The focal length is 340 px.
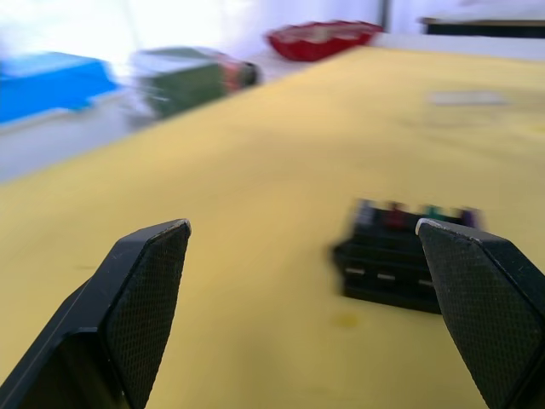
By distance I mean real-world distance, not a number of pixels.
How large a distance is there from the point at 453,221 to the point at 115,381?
158 millimetres

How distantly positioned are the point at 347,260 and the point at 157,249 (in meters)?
0.118

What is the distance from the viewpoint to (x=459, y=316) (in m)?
0.080

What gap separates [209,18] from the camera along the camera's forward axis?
79.9cm

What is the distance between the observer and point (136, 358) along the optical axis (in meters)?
0.065

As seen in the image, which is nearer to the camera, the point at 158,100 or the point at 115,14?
the point at 158,100

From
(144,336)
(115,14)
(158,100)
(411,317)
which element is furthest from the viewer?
(115,14)

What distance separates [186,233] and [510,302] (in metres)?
0.078

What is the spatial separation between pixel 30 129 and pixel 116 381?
0.391m

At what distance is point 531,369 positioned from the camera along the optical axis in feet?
0.197

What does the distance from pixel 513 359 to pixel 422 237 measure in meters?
0.044

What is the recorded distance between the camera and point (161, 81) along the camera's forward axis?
45.7 centimetres

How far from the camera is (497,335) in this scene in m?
0.067

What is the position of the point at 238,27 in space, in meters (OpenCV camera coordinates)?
(-0.088, -0.447, 0.860)

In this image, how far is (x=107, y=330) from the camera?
0.187 ft

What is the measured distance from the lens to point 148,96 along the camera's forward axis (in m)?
0.466

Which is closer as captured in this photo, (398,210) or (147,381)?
(147,381)

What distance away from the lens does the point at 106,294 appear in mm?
61

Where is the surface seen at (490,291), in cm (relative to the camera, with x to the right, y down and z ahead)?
(4.5, 1.8, 6.9)

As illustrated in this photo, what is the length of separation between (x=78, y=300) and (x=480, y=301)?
0.081m

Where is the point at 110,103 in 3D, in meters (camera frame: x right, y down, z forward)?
(-0.197, -0.120, 0.407)

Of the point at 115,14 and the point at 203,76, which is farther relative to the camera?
the point at 115,14

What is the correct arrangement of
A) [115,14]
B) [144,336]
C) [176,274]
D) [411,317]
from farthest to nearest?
1. [115,14]
2. [411,317]
3. [176,274]
4. [144,336]
